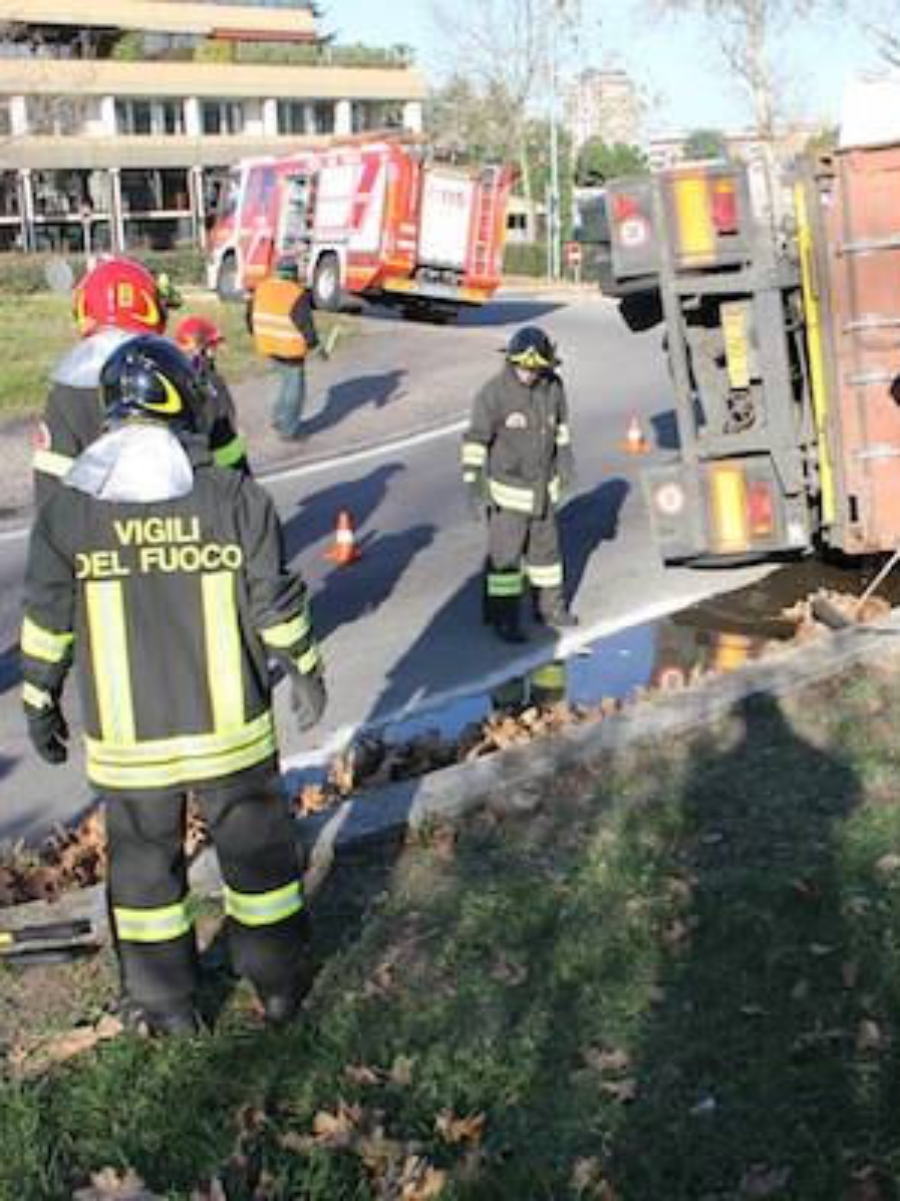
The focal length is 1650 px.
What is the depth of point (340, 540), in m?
10.367
